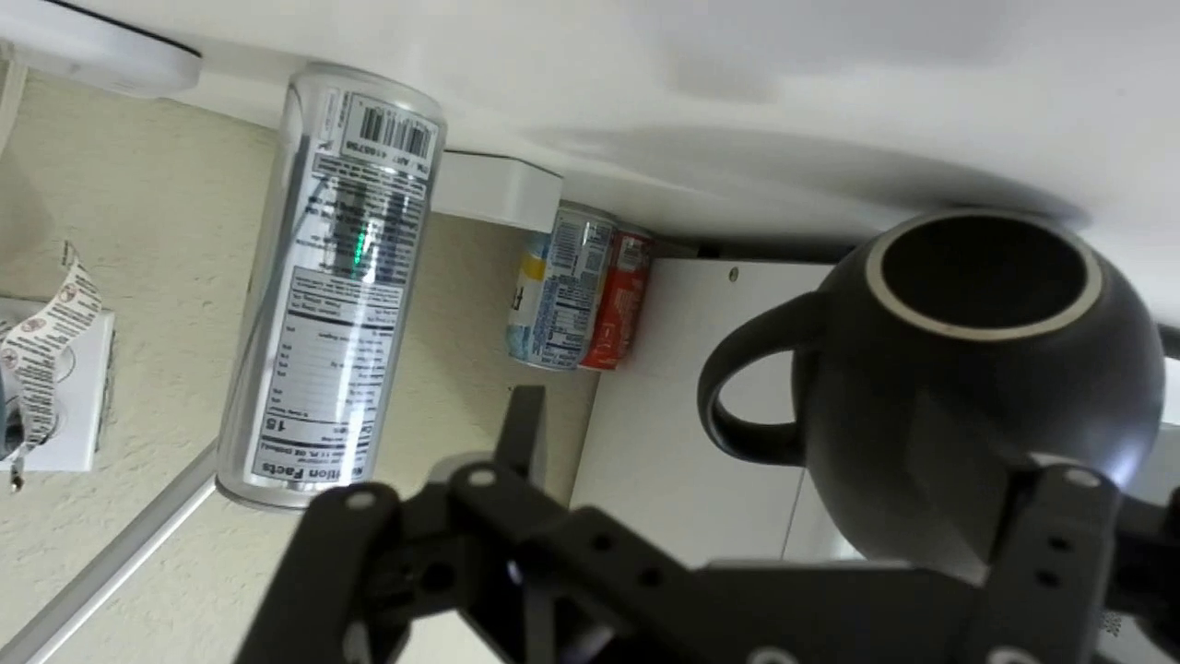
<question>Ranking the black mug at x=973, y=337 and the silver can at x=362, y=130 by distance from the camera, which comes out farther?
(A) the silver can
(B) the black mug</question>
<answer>(A)</answer>
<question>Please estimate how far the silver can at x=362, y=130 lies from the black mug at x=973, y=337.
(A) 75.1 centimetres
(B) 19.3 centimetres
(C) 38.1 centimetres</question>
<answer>(B)</answer>
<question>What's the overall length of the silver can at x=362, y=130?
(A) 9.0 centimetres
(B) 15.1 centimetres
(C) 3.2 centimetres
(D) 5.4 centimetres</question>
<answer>(B)</answer>
